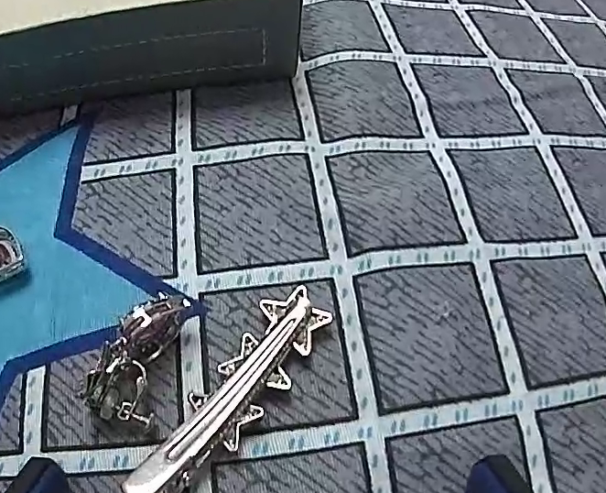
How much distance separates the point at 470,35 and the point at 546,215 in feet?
0.313

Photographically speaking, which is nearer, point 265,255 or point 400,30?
point 265,255

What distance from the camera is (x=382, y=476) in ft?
0.380

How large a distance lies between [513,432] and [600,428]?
2.6 centimetres

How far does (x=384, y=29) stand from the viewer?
211 millimetres

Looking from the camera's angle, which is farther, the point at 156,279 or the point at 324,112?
the point at 324,112

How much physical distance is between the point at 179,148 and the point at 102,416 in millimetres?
85

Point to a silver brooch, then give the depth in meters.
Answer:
[134,353], 0.121 meters

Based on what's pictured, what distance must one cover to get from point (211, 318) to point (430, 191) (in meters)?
0.074

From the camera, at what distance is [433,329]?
136mm

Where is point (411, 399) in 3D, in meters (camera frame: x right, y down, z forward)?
(0.025, 0.035, 0.126)

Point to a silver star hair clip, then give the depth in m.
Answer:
(230, 399), 0.118 m

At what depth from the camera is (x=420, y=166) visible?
170 millimetres

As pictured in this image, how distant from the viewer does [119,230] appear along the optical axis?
0.495 ft

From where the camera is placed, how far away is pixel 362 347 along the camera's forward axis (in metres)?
0.134

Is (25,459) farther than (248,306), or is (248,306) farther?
(248,306)

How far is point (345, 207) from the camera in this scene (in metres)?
0.157

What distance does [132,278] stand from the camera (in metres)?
0.142

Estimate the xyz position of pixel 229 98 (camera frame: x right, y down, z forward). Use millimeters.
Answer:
(-24, -50, 184)

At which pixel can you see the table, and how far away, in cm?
(555,238), 15.8 cm

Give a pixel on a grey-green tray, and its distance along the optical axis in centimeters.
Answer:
[5, 80], 16.3 centimeters
